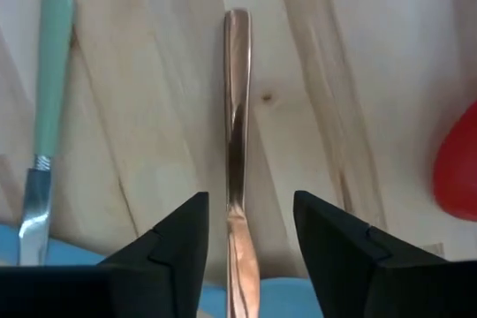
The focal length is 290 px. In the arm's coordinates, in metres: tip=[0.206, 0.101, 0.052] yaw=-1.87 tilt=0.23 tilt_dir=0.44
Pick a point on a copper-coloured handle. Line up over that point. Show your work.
Copper-coloured handle: pixel (236, 132)
Where the gripper would land: (264, 169)
Gap right in the picture ≈ -0.016 m
Gap up in the picture ≈ 0.021 m
Picture right, in the arm's axes = (cos(yaw), sin(yaw)) = (cos(-1.87), sin(-1.87)) = (-0.295, -0.956)
Picture up, in the arm's axes = (-sin(yaw), cos(yaw)) = (0.956, -0.295)
Move = gap right × picture right + gap up × picture up = -0.016 × (-0.295, -0.956) + 0.021 × (0.956, -0.295) = (0.025, 0.009) m
Goal = tip + move = (0.206, 0.101) + (0.025, 0.009) = (0.231, 0.110) m
Distance to move = √(0.025² + 0.009²) = 0.027 m
Lined up to begin with (within 0.02 m)? 0.027 ≥ 0.02, so no
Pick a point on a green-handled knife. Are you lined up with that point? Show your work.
Green-handled knife: pixel (44, 115)
Where the gripper would land: (264, 169)
Gap right in the picture ≈ -0.130 m
Gap up in the picture ≈ 0.031 m
Picture right, in the arm's axes = (cos(yaw), sin(yaw)) = (cos(-1.87), sin(-1.87)) = (-0.295, -0.956)
Picture up, in the arm's axes = (-sin(yaw), cos(yaw)) = (0.956, -0.295)
Move = gap right × picture right + gap up × picture up = -0.130 × (-0.295, -0.956) + 0.031 × (0.956, -0.295) = (0.068, 0.115) m
Goal = tip + move = (0.206, 0.101) + (0.068, 0.115) = (0.274, 0.216) m
Distance to move = √(0.068² + 0.115²) = 0.134 m
Lined up (within 0.02 m)? 0.134 ≥ 0.02, so no
